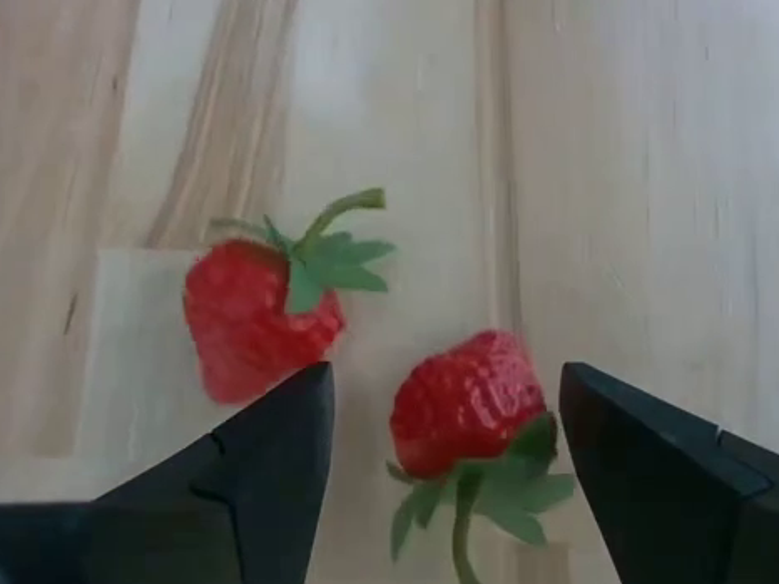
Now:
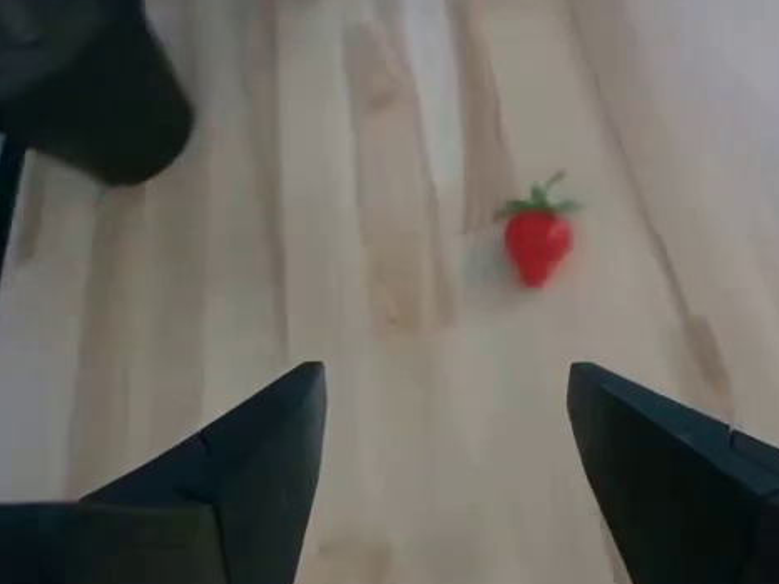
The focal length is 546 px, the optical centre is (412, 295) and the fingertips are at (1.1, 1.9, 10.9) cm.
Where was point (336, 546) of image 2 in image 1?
out of view
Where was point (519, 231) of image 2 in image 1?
[221, 280]
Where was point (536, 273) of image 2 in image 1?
[233, 379]
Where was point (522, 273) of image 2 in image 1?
[206, 369]
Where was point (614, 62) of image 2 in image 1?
out of view
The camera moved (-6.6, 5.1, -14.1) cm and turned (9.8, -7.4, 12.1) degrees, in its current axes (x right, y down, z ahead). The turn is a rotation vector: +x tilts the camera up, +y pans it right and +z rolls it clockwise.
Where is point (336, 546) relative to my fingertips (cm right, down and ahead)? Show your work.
Match in image 1: out of view, so can't triangulate
Estimated depth ≈ 23.9 cm
Right of the camera = (x − centre x) × depth / focal length = (336 − 412) × 23.9 / 546 = -3.3 cm
Down from the camera = (y − centre y) × depth / focal length = (546 − 295) × 23.9 / 546 = 11.0 cm
Offset = (right, down, depth) − fingertips = (-3.3, 11.0, 23.9) − (1.1, 1.9, 10.9) = (-4.4, 9.1, 13.0) cm
Between the fingers? no
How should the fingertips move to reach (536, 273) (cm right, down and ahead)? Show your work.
Match in image 1: (233, 379)
Lens distortion: small
Without the rotation = (233, 379) rotated by (-9.8, 7.4, -12.1) degrees = (333, 503)
Shift in y = 503 − 273 = 230 px
Pixels from centre = 503 − 295 = 208 px
Depth = (focal length × move down − pixels from centre × move ahead) / shift = (546 × 5.1 − 208 × (-14.1)) / 230 = (2784.6 − (-2932.8)) / 230 = 5717.4 / 230 = 24.9 cm
Right of the camera = (x − centre x) × depth / focal length = (536 − 412) × 24.9 / 546 = 5.7 cm
Down from the camera = (y − centre y) × depth / focal length = (273 − 295) × 24.9 / 546 = -1.0 cm
Offset = (right, down, depth) − fingertips = (5.7, -1.0, 24.9) − (1.1, 1.9, 10.9) = (4.6, -2.9, 14.0) cm
Between the fingers? no
